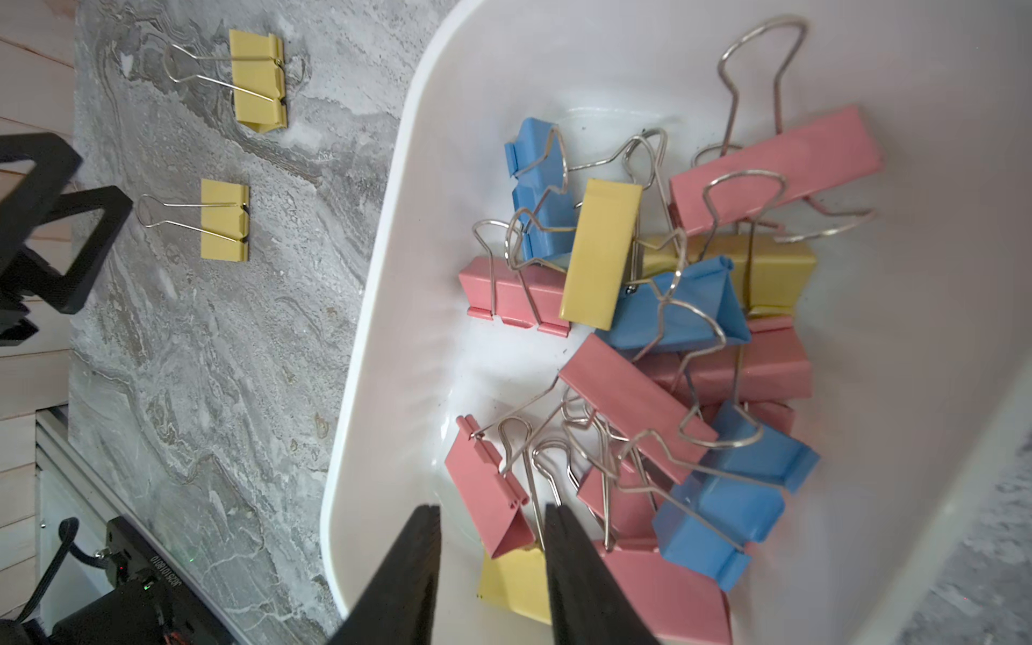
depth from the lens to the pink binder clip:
149 millimeters.
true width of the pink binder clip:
24 millimeters.
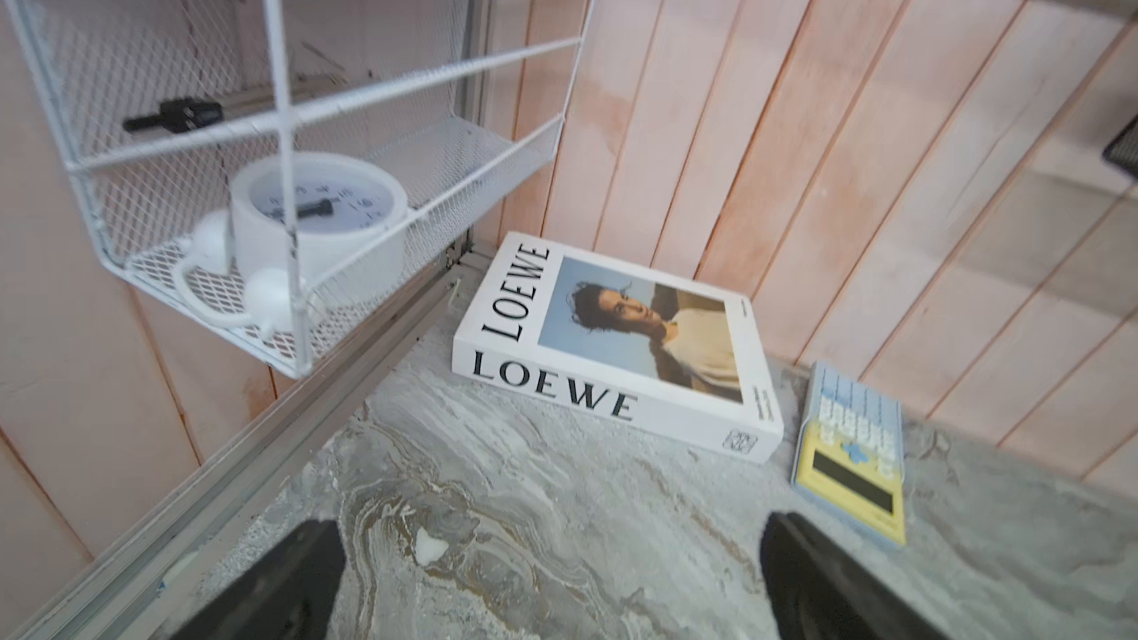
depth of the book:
367 millimeters.
